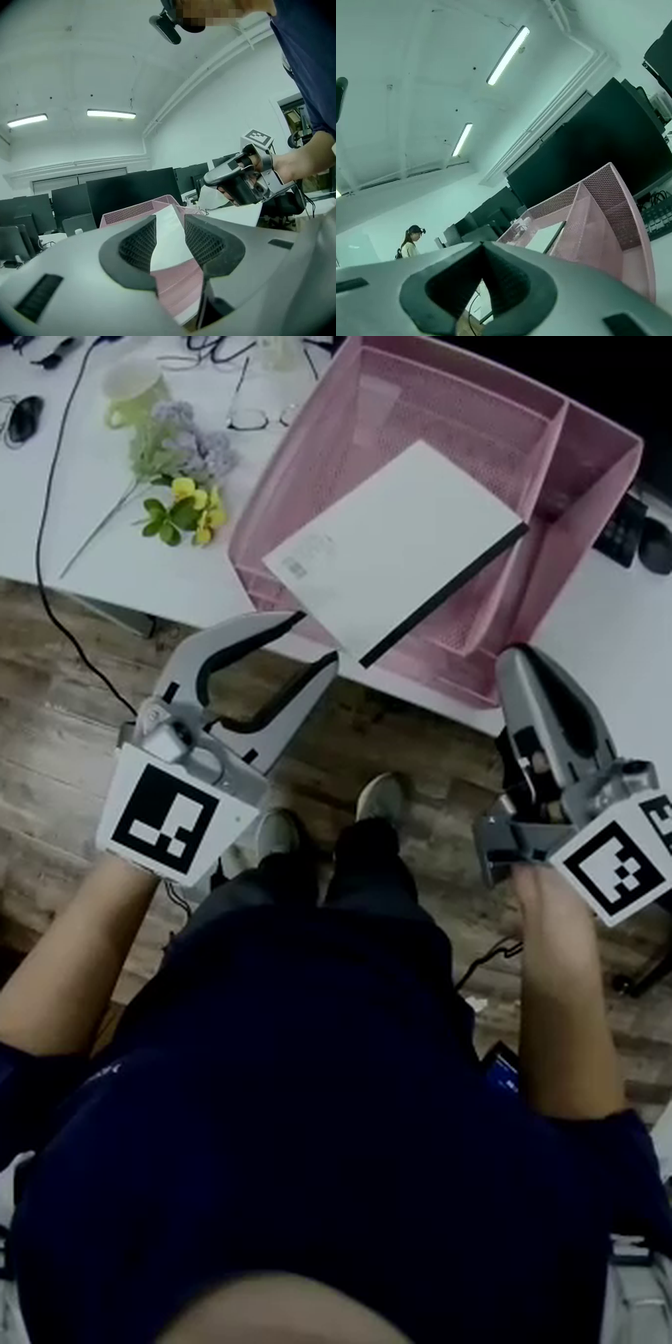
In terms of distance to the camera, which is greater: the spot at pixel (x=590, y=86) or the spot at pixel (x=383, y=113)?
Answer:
spot at pixel (x=590, y=86)
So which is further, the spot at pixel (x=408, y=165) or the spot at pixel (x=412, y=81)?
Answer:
spot at pixel (x=408, y=165)
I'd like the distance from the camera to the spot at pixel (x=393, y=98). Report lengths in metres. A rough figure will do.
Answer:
1.6
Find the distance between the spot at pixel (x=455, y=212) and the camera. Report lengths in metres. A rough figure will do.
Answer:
3.4
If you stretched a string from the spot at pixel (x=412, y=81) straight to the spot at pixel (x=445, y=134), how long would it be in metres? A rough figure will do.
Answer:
1.8
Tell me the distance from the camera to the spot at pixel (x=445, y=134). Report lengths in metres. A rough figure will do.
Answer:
3.2
